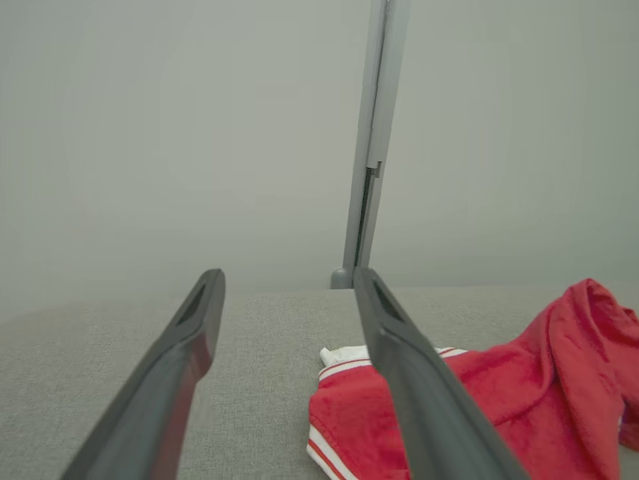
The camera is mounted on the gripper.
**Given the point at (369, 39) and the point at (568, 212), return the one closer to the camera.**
point at (369, 39)

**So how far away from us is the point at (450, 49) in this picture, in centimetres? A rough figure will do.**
65

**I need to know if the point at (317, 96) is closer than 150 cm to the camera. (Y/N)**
Y

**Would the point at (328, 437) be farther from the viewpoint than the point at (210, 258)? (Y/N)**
N

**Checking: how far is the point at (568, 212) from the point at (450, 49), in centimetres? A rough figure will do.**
51

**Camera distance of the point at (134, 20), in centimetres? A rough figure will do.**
56

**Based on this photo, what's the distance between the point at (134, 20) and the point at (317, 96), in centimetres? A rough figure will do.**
35

